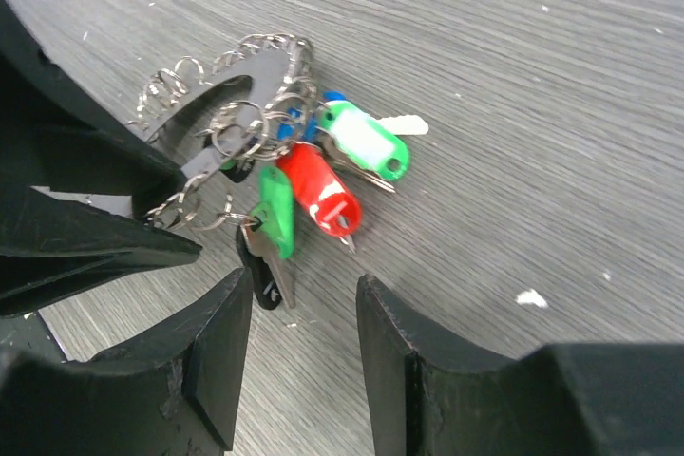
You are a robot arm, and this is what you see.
Q: A crop window is centered on the green tag at <375, 149>. To re-center it on the black tag at <266, 290>, which way should it slide, right or left?
A: Left
Q: If the arm adds an item to the left end of the row formed by the black tag at <266, 290> and the green tag at <375, 149>, which one does it go next to, the green tag at <375, 149> or the black tag at <266, 290>?
A: The black tag
Q: Turn the image a quarter turn anticlockwise: which of the plain silver key at <263, 249> or the green tag at <375, 149> is then nearer the left-hand edge?
A: The green tag
